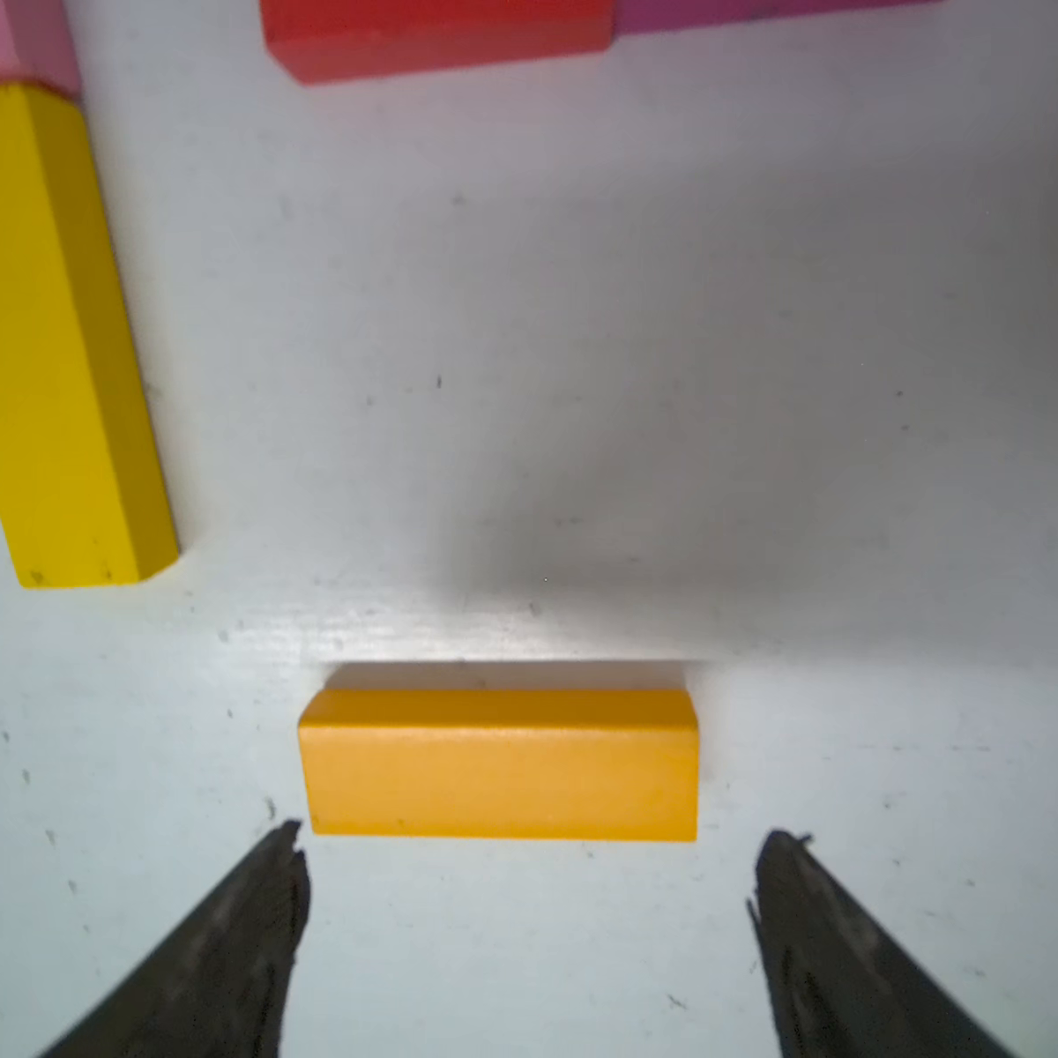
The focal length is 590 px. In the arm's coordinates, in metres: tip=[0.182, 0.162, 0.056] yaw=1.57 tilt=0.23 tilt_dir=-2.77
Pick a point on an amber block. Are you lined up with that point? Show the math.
Amber block: at (499, 763)
Spot straight below the gripper: (524, 737)
Gap right in the picture ≈ -0.006 m
Gap up in the picture ≈ -0.006 m
Picture right, in the arm's axes = (cos(yaw), sin(yaw)) = (cos(1.57), sin(1.57)) = (0.001, 1.000)
Picture up, in the arm's axes = (-sin(yaw), cos(yaw)) = (-1.000, 0.001)
Move = gap right * picture right + gap up * picture up = -0.006 * (0.001, 1.000) + (-0.006) * (-1.000, 0.001) = (0.006, -0.006) m
New position = tip + move = (0.182, 0.162) + (0.006, -0.006) = (0.188, 0.156) m
Length of the move = sqrt(0.006^2 + (-0.006)^2) = 0.008 m
Lined up (within 0.02 m)? 0.008 < 0.02, so yes
